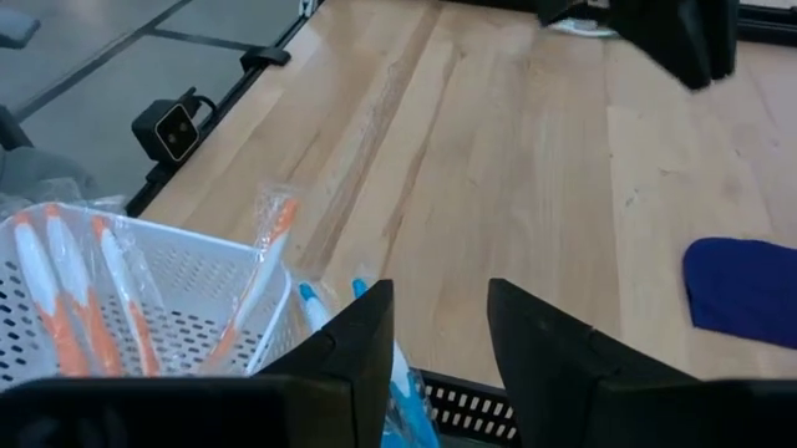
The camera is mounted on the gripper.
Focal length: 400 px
Prompt: How far must I push the gripper forward so the fingertips line up with the white basket seen at [201, 265]? Use centimetres.
Response: approx. 13.9 cm

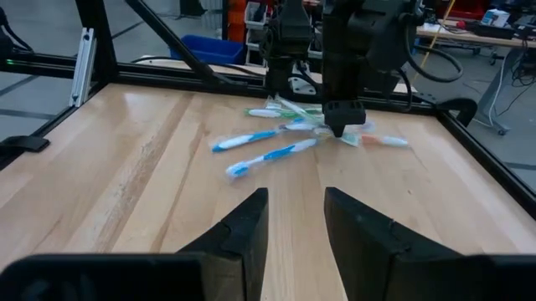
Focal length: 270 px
Prompt: How far must I push the gripper forward so the fingertips line up with the toothbrush seen at [237, 170]? Use centimetres.
Response: approx. 25.8 cm

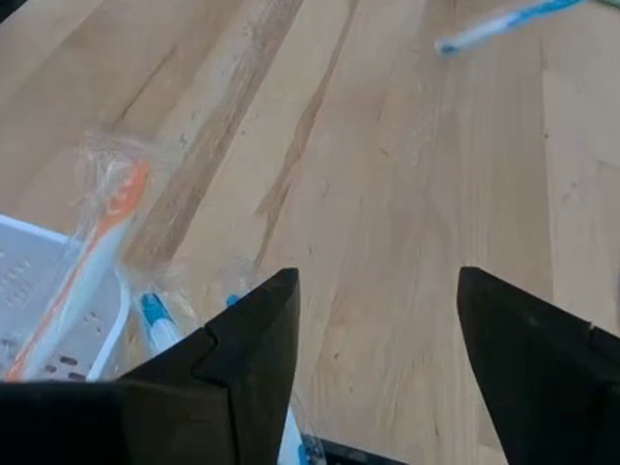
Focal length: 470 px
Prompt: How far must I push the gripper forward so the fingertips line up with the toothbrush seen at [83, 281]? Use centimetres.
Response: approx. 4.2 cm

